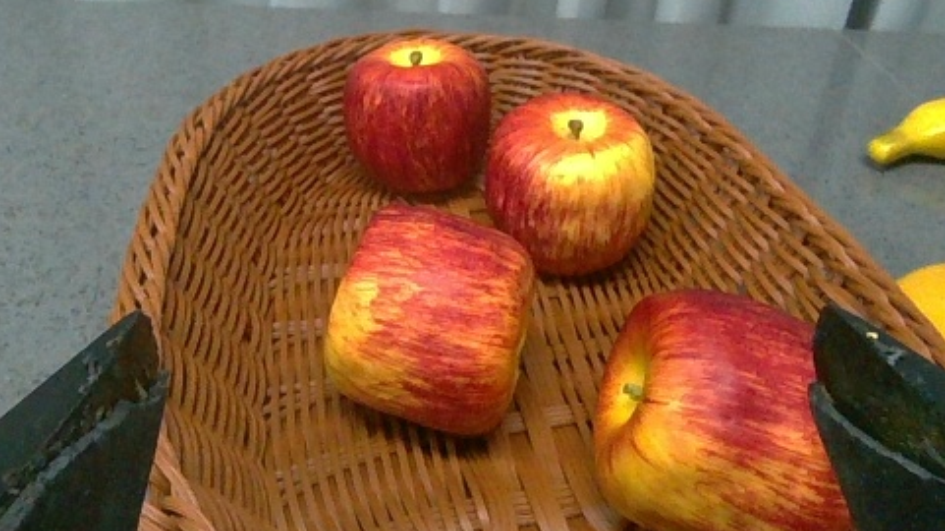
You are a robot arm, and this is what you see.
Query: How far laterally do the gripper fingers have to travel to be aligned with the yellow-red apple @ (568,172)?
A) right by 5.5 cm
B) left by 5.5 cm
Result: A
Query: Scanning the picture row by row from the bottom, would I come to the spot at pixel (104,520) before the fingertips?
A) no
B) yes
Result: B
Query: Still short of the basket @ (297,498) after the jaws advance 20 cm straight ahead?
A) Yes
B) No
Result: B
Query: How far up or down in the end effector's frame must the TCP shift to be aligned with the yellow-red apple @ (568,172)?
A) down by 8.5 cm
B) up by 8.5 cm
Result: A
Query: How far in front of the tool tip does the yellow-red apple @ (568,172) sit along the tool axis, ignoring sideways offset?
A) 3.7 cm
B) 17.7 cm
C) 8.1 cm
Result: B
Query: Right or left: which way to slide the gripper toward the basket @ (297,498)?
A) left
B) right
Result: A
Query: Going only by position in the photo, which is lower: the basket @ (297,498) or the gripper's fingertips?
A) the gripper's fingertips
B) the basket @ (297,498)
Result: B
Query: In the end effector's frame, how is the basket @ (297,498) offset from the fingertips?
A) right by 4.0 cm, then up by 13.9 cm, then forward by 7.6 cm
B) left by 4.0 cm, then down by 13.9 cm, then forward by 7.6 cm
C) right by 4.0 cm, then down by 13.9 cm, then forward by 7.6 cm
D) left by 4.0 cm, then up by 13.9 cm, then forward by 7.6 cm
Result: B
